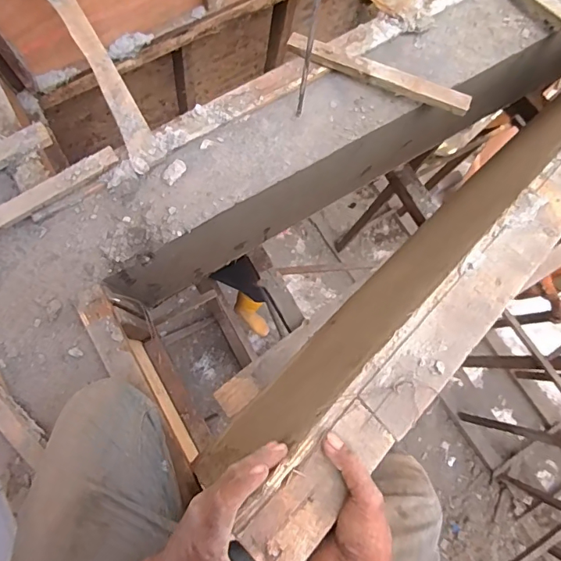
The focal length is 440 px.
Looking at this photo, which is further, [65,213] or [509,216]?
[65,213]

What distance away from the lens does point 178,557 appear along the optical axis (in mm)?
410

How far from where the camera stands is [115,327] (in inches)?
27.74

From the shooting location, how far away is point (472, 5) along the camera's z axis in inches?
34.97

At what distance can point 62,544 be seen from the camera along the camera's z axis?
47.6 cm

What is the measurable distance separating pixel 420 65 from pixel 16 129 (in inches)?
30.91

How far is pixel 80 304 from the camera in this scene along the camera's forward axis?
0.707 meters

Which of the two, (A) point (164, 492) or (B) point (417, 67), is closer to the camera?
(A) point (164, 492)

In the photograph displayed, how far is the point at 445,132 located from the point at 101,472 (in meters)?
1.101

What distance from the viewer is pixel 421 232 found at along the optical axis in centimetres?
98.1

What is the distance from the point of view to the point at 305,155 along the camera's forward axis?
0.805 metres

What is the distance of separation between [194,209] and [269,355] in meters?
0.481

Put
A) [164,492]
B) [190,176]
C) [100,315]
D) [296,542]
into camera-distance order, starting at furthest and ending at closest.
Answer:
[190,176]
[100,315]
[164,492]
[296,542]

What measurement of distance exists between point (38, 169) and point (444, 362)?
0.716 m

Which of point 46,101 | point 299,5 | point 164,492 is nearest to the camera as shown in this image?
point 164,492

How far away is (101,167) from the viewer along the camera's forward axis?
73.0 centimetres

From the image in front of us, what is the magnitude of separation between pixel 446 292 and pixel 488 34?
65.3 cm

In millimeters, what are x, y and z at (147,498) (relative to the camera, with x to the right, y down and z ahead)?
(-158, 248, 526)

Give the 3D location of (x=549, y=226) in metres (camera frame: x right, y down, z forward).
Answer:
(0.332, -0.073, 0.585)

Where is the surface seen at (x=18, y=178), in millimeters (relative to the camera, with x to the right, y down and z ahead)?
(-475, -186, 737)

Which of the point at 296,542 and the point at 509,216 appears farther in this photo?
the point at 509,216

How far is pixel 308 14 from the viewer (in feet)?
6.056

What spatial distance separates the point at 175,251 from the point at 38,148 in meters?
0.310
